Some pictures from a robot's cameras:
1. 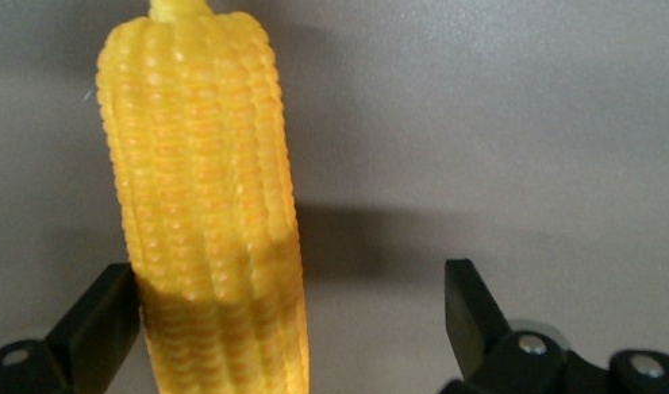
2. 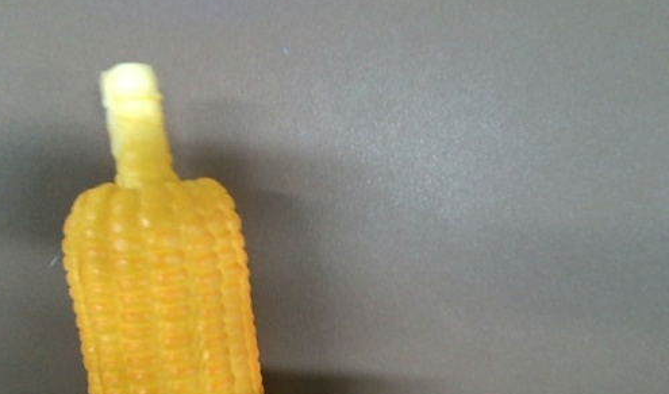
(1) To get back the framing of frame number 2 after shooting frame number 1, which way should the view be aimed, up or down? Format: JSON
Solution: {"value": "up"}
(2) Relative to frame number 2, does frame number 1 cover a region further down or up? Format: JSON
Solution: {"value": "down"}
